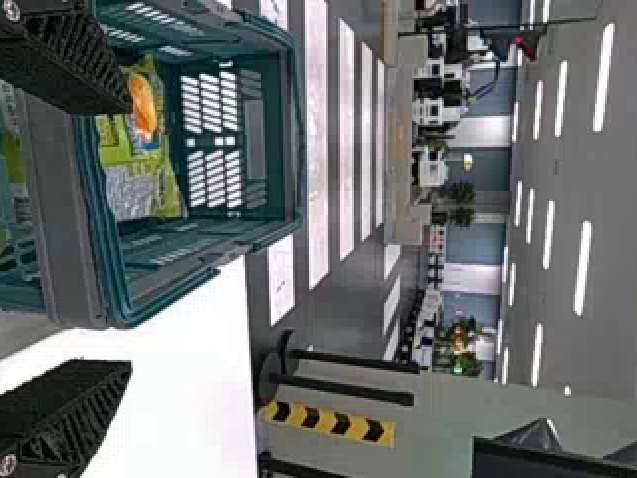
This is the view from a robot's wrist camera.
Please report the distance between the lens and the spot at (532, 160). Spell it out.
One thousand nine centimetres

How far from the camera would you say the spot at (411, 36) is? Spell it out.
Six hundred twenty-one centimetres

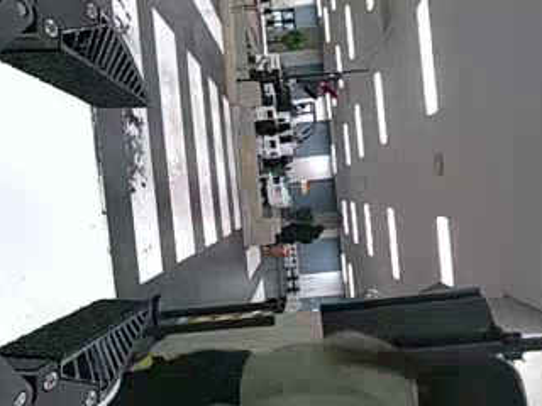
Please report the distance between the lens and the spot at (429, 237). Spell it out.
Four hundred sixty-one centimetres

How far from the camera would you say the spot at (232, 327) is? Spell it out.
Two hundred thirty centimetres

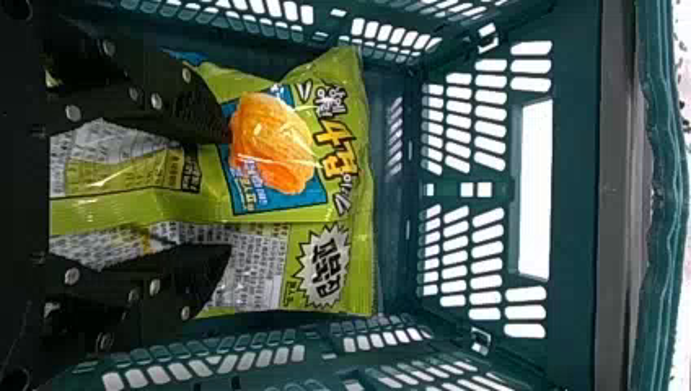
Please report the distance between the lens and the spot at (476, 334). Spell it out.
Twenty-one centimetres

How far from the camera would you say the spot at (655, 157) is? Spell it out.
Thirteen centimetres

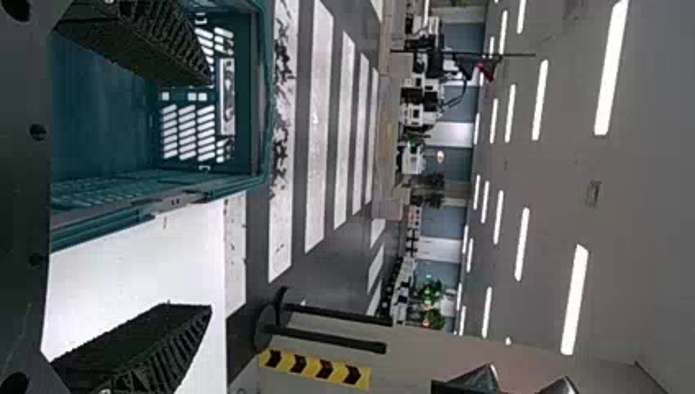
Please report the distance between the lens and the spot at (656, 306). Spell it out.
Two hundred forty-eight centimetres

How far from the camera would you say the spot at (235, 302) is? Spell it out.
Two hundred sixteen centimetres

